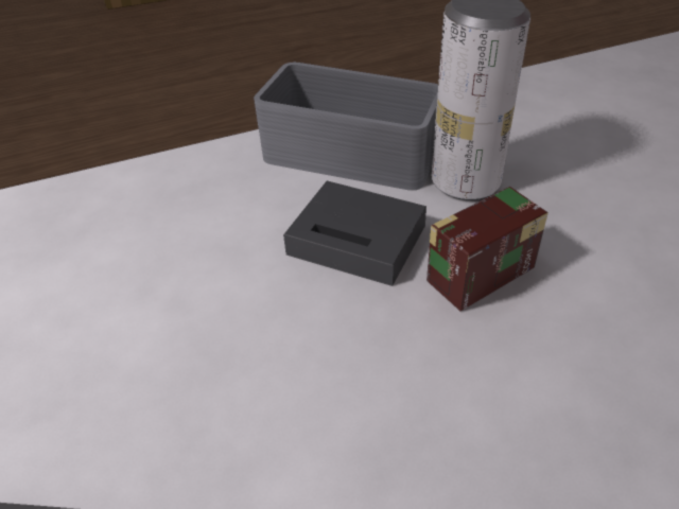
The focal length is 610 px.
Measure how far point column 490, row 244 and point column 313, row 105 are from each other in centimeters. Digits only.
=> 23.6
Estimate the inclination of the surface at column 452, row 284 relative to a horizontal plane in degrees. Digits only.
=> 90
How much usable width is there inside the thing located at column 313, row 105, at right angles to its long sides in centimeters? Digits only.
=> 6.1
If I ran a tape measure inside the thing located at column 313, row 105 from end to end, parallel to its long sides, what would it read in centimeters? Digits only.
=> 12.3
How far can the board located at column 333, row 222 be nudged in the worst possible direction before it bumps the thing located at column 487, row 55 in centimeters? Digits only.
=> 3.6
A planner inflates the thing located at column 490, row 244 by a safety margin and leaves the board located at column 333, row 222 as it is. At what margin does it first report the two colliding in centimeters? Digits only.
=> 1.8
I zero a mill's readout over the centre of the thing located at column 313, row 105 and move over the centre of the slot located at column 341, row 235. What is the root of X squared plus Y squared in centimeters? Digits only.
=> 12.1
